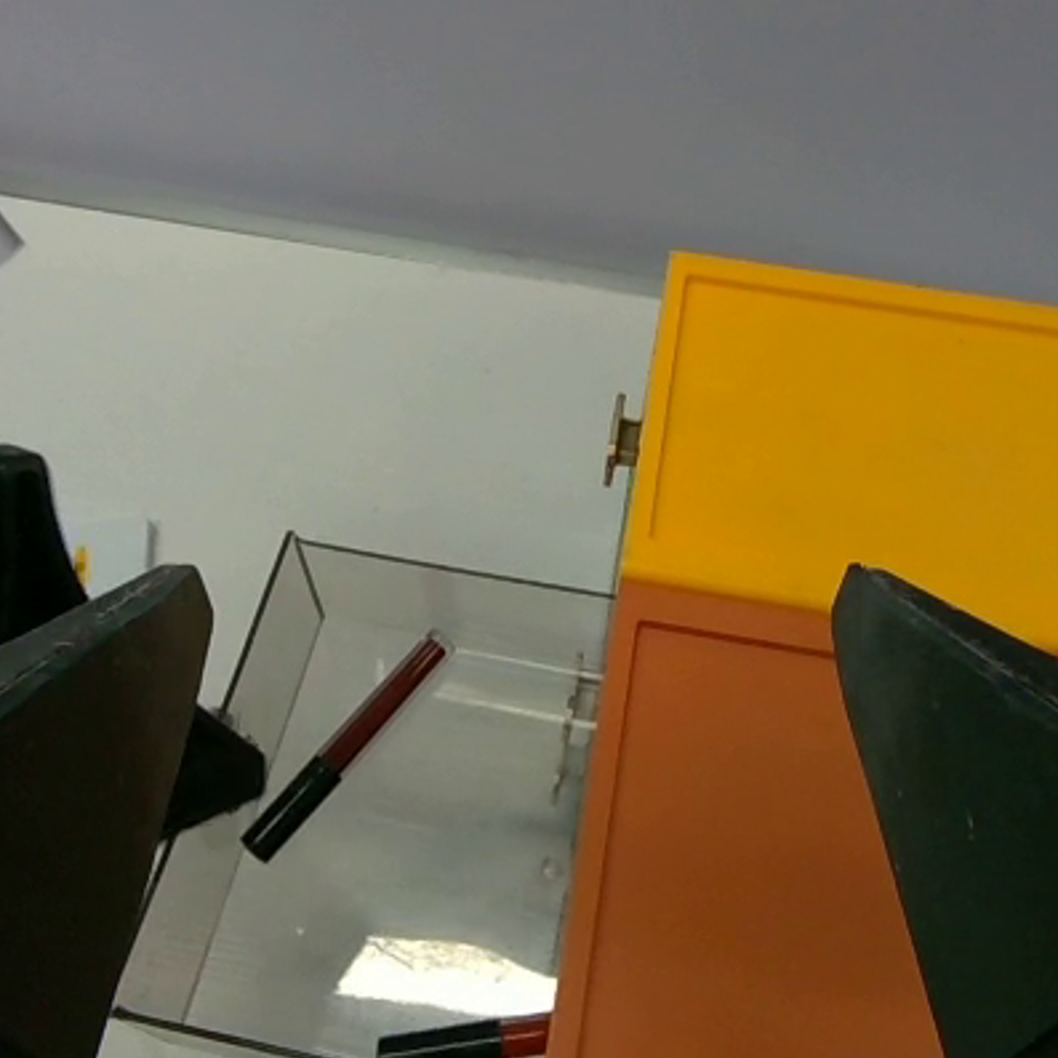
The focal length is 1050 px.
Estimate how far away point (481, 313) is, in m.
0.75
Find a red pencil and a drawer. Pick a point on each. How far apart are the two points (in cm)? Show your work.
Red pencil: pixel (350, 739), depth ≈ 39.1 cm
Drawer: pixel (443, 872), depth ≈ 52.0 cm
Offset across the image ≈ 10.6 cm
Depth offset = 52.0 − 39.1 = 12.9 cm
Total distance = √(offset across the image² + depth offset²) = √(10.6² + 12.9²) = 16.7 cm
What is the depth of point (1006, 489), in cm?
38.4
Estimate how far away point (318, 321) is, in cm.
73.8
